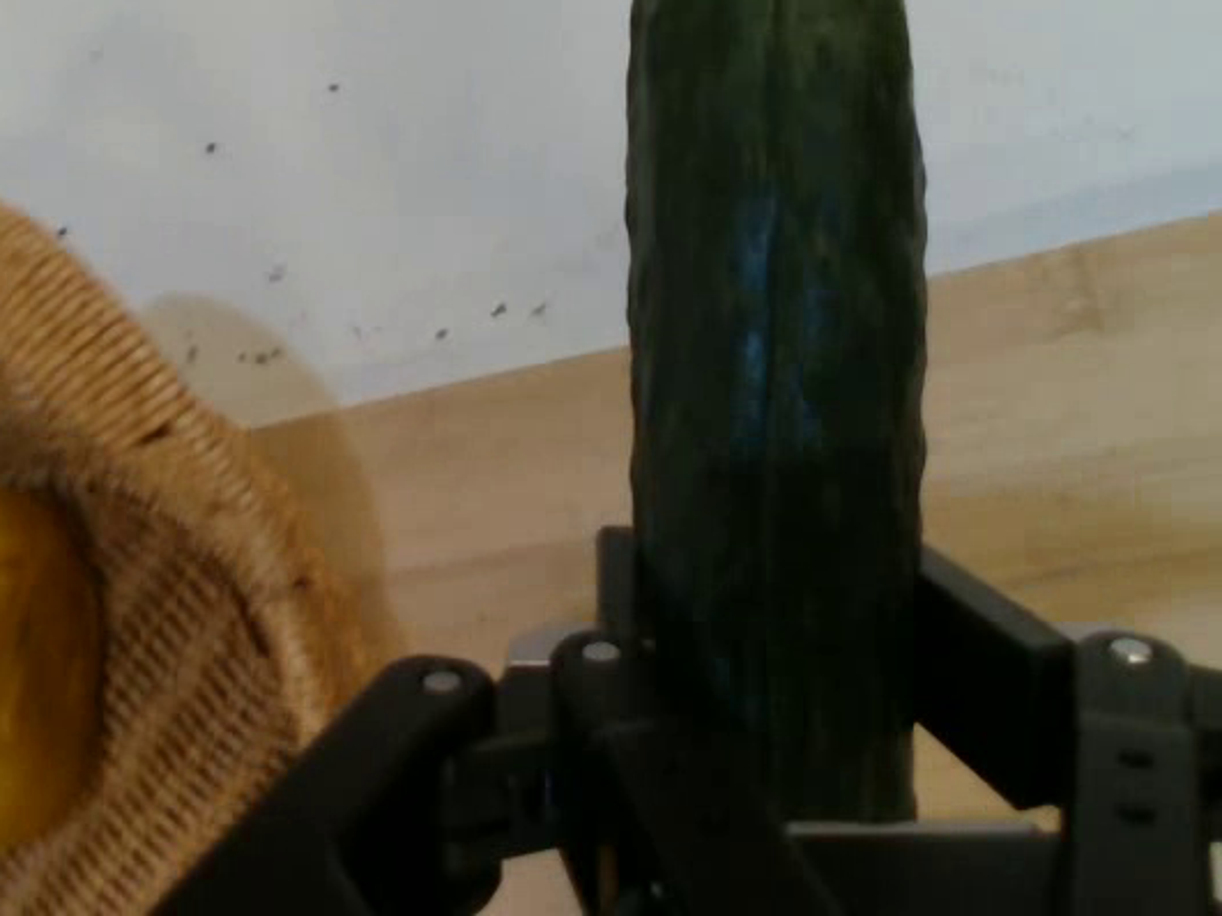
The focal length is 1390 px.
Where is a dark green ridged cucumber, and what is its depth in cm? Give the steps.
Pixel: (776, 224)
Endpoints: (629, 315), (923, 315)
Apparent span = 923 - 629 = 294 px
Actual span ≈ 3.2 cm
Depth = focal length * actual span / apparent span = 1390 * 3.2 / 294 = 15.1 cm
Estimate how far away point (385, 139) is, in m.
0.391
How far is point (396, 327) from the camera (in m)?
0.385
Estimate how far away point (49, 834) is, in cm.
38.0
